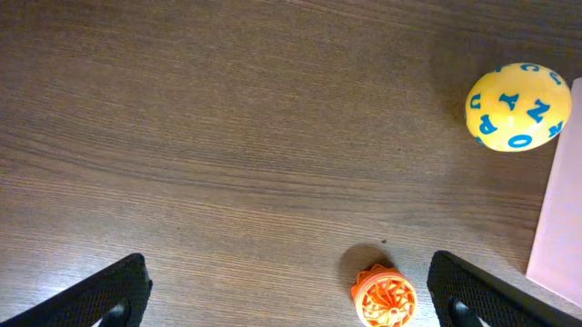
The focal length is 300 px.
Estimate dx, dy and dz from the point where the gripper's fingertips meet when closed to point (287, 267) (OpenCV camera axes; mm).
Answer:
(-3, 59, 169)

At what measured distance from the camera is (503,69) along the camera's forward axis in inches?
8.49

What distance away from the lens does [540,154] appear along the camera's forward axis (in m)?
0.266

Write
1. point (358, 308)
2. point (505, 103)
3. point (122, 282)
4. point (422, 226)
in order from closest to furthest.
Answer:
point (122, 282), point (505, 103), point (358, 308), point (422, 226)

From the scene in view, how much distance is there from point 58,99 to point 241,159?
0.532 feet

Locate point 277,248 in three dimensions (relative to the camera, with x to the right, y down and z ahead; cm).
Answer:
(-1.3, 7.5, 26.3)

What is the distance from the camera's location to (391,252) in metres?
0.267

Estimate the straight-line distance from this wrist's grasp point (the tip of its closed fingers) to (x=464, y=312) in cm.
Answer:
5.1

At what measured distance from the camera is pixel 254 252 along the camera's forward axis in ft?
0.861

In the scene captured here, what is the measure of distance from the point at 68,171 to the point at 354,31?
0.274 meters

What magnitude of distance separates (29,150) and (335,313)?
30.3 cm

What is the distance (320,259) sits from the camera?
0.265 meters

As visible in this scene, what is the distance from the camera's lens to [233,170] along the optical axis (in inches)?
10.11

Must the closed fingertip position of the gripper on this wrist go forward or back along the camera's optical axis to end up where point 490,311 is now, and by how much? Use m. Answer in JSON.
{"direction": "back", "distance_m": 0.027}

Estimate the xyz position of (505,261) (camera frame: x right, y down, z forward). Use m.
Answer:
(0.198, 0.090, 0.272)

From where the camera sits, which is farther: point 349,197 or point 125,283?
point 349,197

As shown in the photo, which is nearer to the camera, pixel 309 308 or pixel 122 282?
pixel 122 282

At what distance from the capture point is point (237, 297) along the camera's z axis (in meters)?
0.265

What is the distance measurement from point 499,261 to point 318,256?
0.169 meters

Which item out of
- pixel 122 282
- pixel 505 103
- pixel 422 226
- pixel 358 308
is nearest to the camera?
pixel 122 282

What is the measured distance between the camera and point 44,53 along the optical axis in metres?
0.245

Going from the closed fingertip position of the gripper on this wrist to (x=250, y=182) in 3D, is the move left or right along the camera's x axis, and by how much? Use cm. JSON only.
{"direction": "left", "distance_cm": 3.5}

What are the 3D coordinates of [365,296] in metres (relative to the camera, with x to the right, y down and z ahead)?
(0.061, 0.111, 0.245)

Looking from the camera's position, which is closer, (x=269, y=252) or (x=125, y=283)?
(x=125, y=283)

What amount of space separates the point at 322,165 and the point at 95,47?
0.217m

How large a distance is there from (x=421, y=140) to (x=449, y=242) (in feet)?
0.322

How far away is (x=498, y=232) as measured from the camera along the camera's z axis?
0.270 metres
